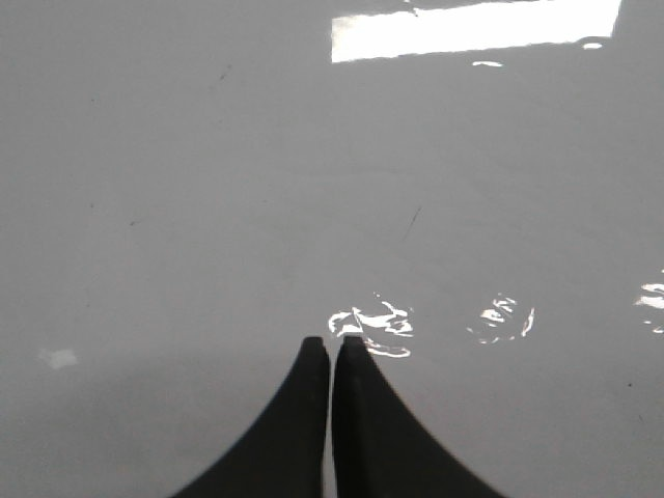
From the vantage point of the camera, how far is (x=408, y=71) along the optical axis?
23.2cm

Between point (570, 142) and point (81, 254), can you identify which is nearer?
point (81, 254)

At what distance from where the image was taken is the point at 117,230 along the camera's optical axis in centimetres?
20.2

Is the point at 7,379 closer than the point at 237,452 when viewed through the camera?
No

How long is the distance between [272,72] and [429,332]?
13.0 centimetres

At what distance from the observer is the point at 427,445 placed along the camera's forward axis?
7.4cm

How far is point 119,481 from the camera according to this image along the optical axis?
0.180 m

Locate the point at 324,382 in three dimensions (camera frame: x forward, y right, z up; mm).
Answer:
(91, -2, -27)

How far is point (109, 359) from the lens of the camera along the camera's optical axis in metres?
0.189

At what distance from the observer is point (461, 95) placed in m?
0.230

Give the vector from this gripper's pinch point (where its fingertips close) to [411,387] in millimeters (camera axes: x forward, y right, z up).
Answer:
(79, 30, -27)

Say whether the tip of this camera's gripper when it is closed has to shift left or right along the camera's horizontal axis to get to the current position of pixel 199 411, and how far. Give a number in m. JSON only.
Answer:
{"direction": "left", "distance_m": 0.048}

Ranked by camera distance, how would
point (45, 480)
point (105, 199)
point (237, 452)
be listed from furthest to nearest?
point (105, 199) > point (45, 480) > point (237, 452)

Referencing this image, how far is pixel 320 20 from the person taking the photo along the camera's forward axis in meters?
0.236

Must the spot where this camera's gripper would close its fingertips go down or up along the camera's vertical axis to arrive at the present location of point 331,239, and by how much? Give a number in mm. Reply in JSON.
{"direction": "up", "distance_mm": 29}

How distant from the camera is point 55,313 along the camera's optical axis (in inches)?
7.56

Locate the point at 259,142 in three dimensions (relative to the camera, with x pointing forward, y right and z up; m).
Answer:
(0.217, -0.031, 0.036)

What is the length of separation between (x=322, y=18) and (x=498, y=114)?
0.300 feet

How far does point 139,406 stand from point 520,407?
0.462 ft

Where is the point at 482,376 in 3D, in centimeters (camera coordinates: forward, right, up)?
(19.7, 5.8, -5.7)

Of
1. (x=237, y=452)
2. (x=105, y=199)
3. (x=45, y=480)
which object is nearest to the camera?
(x=237, y=452)

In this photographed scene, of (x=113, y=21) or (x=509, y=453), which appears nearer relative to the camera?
(x=509, y=453)

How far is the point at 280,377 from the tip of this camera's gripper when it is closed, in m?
0.081

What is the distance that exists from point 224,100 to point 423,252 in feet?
0.351

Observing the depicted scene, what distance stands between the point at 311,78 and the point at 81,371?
150 millimetres

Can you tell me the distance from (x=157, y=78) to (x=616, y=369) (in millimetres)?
222

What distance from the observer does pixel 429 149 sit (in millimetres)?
222
